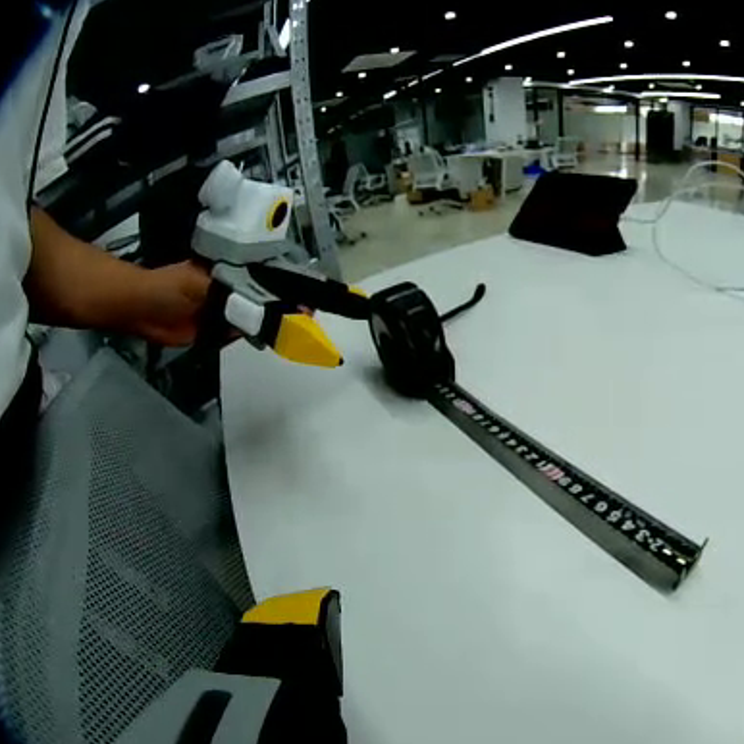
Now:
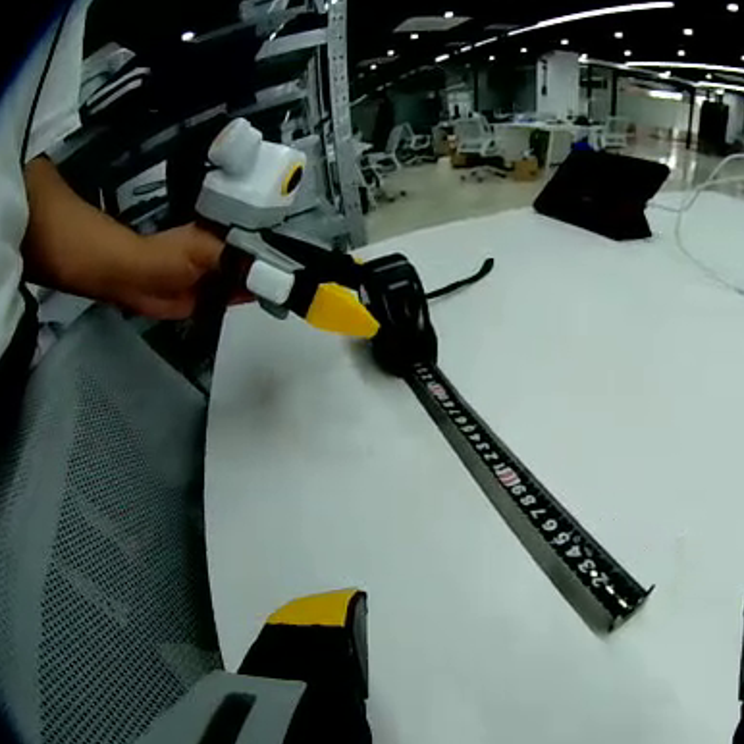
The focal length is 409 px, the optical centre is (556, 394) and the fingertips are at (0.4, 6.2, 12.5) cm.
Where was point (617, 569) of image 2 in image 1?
[670, 533]
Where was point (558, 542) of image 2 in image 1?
[611, 520]
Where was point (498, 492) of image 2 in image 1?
[545, 487]
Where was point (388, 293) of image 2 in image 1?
[406, 319]
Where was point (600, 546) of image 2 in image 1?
[650, 516]
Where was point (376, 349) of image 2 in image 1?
[388, 375]
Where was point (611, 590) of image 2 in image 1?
[669, 552]
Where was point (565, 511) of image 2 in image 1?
[612, 493]
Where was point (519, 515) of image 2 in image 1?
[570, 503]
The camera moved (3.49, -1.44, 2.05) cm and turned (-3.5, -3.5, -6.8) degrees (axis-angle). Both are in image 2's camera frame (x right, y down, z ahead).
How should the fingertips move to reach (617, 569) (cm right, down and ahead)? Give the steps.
Same point in image 1: (670, 533)
Lens distortion: small
Corrected for the turn = (670, 533) rotated by (3.5, 3.5, 6.8) degrees = (679, 522)
Shift in x = 679 - 617 = 62 px
Pixels from centre = 679 - 556 = 123 px
Depth = (focal length × move right - pixels from centre × move ahead) / shift = (409 × 3.49 - 123 × 2.05) / 62 = (1427.41 - 252.15) / 62 = 1175.26 / 62 = 19.0 cm
Right of the camera ≈ 3.1 cm
Down from the camera ≈ 8.7 cm
Offset = (right, down, depth) - fingertips = (3.1, 8.7, 19.0) - (0.4, 6.2, 12.5) = (2.7, 2.5, 6.5) cm
If I closed now, would that point be between the fingertips? no
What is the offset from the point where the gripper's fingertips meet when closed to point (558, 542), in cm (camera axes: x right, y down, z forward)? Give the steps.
Same point in image 1: (611, 520)
Lens distortion: small
Corrected for the turn = (611, 520) rotated by (3.5, 3.5, 6.8) degrees = (622, 501)
Shift in x = 622 - 558 = 64 px
Pixels from centre = 622 - 556 = 66 px
Depth = (focal length × move right - pixels from centre × move ahead) / shift = (409 × 3.49 - 66 × 2.05) / 64 = (1427.41 - 135.3) / 64 = 1292.11 / 64 = 20.2 cm
Right of the camera ≈ 0.1 cm
Down from the camera ≈ 7.7 cm
Offset = (right, down, depth) - fingertips = (0.1, 7.7, 20.2) - (0.4, 6.2, 12.5) = (-0.3, 1.5, 7.7) cm
If I closed now, would that point be between the fingertips? no
